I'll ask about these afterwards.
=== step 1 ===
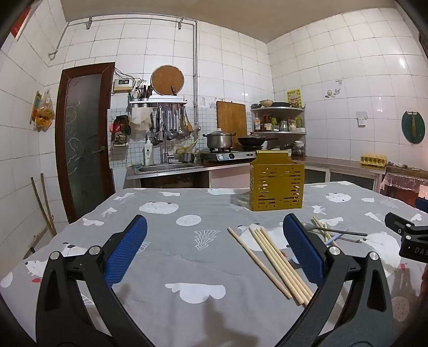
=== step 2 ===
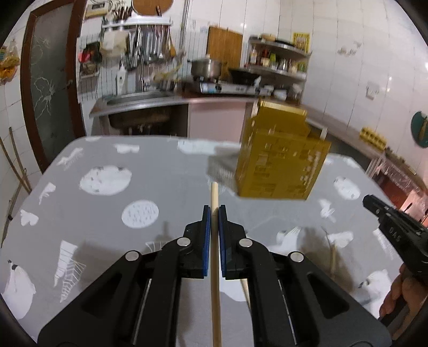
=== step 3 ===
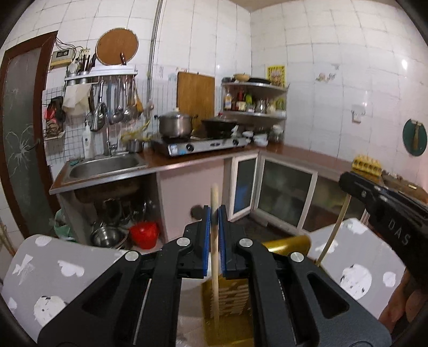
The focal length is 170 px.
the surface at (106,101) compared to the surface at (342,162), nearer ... the surface at (106,101)
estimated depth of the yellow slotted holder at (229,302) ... 0.17 m
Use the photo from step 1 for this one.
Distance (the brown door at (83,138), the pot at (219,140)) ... 1.38 m
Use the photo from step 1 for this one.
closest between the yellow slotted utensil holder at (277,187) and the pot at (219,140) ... the yellow slotted utensil holder
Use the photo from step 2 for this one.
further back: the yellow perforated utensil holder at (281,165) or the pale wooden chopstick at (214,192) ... the yellow perforated utensil holder
